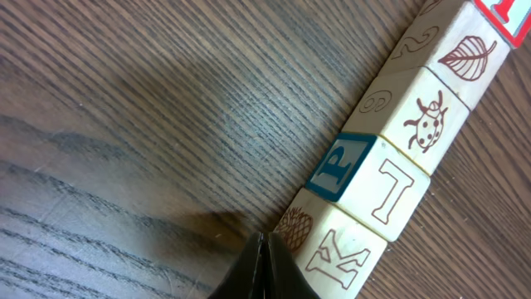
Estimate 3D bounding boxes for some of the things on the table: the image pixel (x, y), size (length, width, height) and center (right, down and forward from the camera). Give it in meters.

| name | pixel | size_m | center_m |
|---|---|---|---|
| wooden alphabet block | [366, 177] | [0.031, 0.029, 0.030] | [0.039, 0.013, 0.111] |
| wooden alphabet block | [411, 109] | [0.030, 0.030, 0.030] | [0.055, -0.012, 0.113] |

